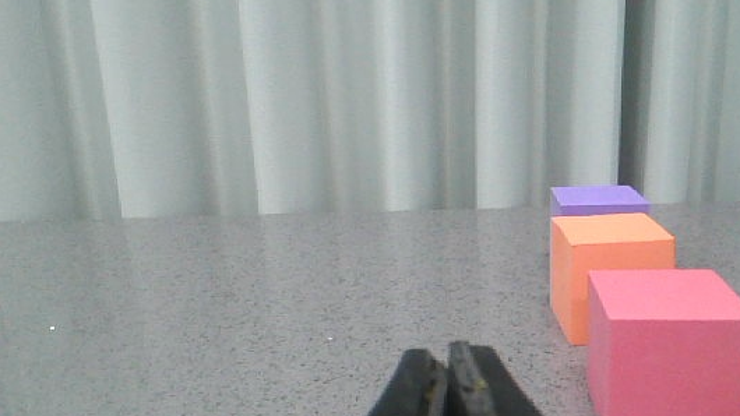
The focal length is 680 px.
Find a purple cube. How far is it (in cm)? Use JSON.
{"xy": [609, 198], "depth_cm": 49.0}
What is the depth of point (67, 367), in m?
0.395
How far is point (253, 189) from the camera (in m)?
0.736
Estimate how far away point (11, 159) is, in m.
0.721
